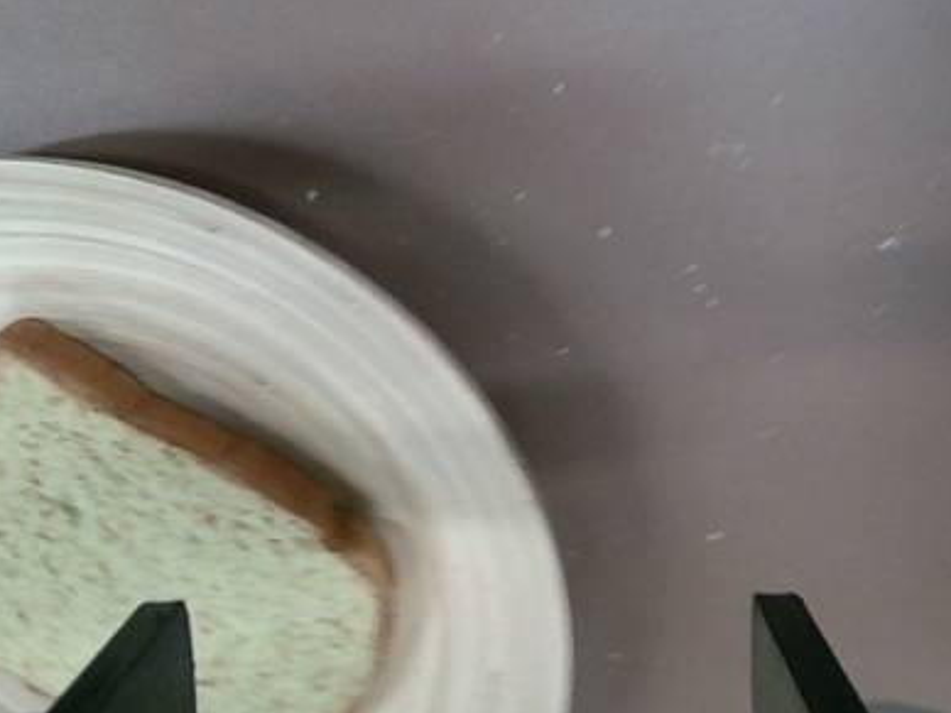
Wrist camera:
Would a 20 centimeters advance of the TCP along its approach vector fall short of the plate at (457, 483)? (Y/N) N
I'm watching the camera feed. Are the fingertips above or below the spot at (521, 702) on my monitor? above
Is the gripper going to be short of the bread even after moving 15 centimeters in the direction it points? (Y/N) N
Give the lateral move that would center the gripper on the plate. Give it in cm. 1.0 left
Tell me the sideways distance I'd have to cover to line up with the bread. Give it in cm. 10.6 left
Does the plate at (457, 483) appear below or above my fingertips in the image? above
